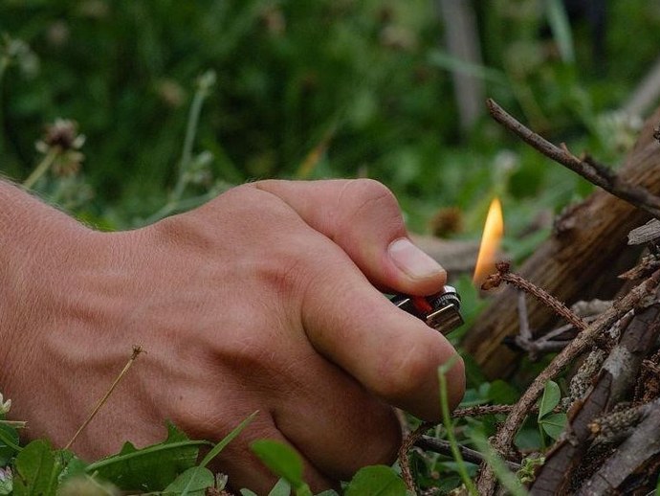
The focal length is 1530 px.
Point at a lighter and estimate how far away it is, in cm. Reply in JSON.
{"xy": [434, 308], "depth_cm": 48.4}
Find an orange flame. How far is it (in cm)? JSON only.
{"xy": [489, 244], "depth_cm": 52.0}
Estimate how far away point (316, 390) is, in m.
0.476
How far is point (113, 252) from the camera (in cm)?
52.9
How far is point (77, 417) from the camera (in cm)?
50.7
